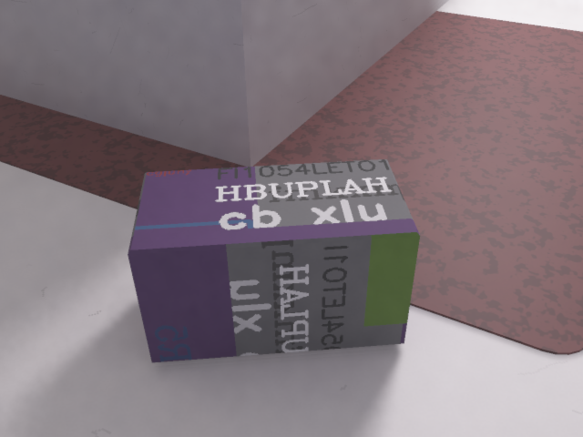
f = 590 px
Prompt: Which of these is closer to the viewer: the spot at pixel <126, 108> or the spot at pixel <343, 253>?
Response: Pretty sure it's the spot at pixel <343, 253>.

Prompt: Which sits in front relative to the camera, the box at <272, 259> or the spot at pixel <56, 55>?
Response: The box at <272, 259> is closer.

Prompt: What's the straight distance from the box at <272, 259> over to the spot at pixel <343, 253>? Round it.
Response: Approximately 2cm.

